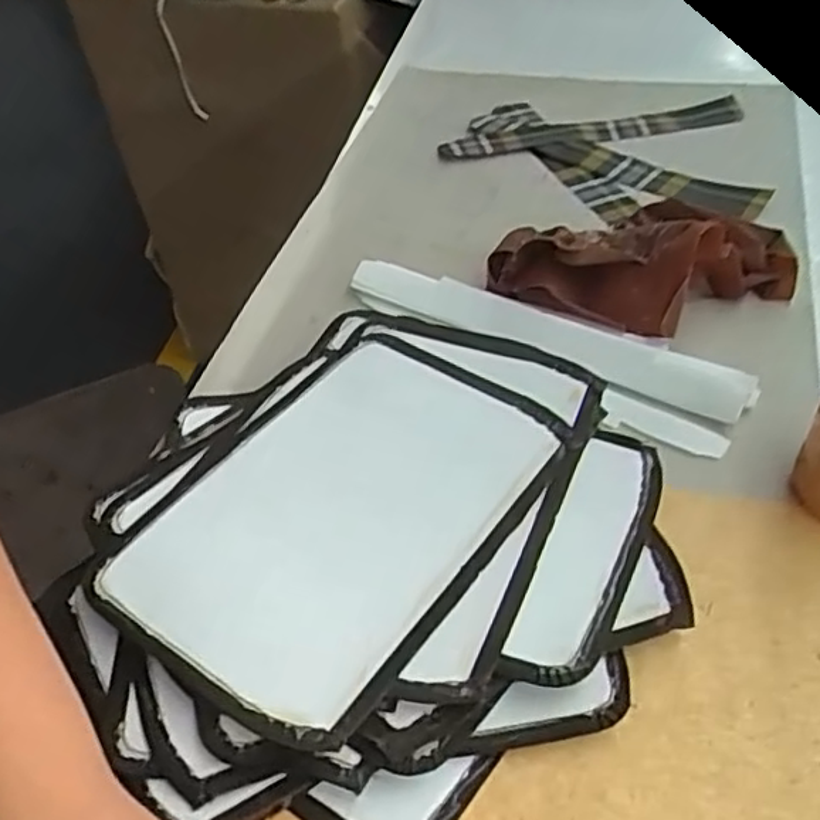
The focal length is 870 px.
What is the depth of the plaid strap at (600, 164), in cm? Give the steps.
Opposite edges: (438, 146), (773, 194)
Physical size ~ 27.2 cm
Size in pixels = sqrt((773 - 438)**2 + (194 - 146)**2) = 338 px
Depth = focal length * physical size / size in pixels = 870 * 27.2 / 338 = 70.0 cm
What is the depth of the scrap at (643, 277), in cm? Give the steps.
Opposite edges: (487, 289), (783, 234)
Physical size ~ 18.9 cm
Size in pixels = sqrt((783 - 487)**2 + (289 - 234)**2) = 301 px
Depth = focal length * physical size / size in pixels = 870 * 18.9 / 301 = 54.6 cm
